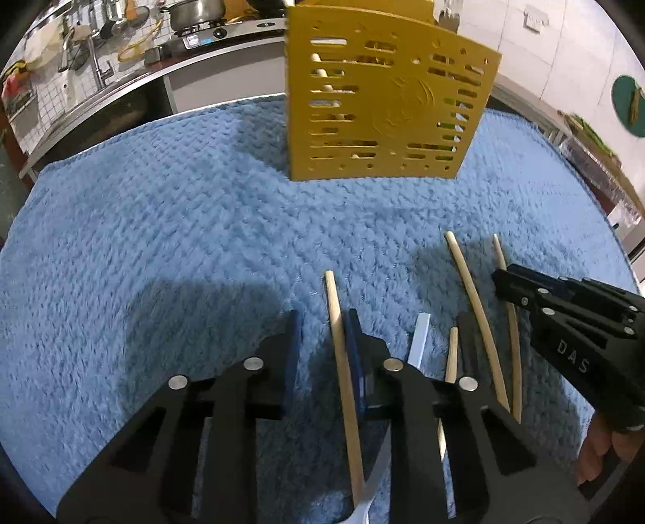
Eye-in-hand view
camera-to-point at x=330, y=82 distance (inches)	4.8
depth at the point at x=244, y=165 (inches)	7.6
sensor-to-point at x=281, y=296 distance (inches)	5.2
distant one of the point at x=383, y=381, the point at x=315, y=289	point at x=315, y=289
depth reading for the point at x=412, y=129 (inches)	6.2
